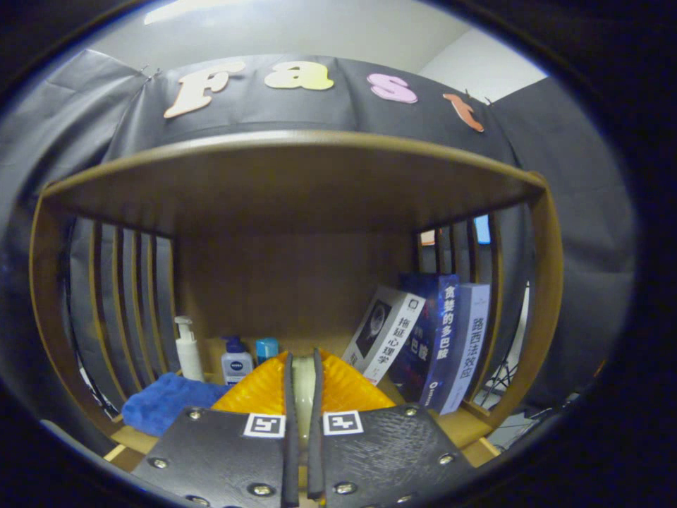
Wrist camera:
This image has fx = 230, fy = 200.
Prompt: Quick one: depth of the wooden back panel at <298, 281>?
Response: 18.3 inches.

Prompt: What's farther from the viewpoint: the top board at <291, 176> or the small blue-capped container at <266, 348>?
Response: The small blue-capped container.

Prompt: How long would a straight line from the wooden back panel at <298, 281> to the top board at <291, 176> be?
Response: 12.4 inches.

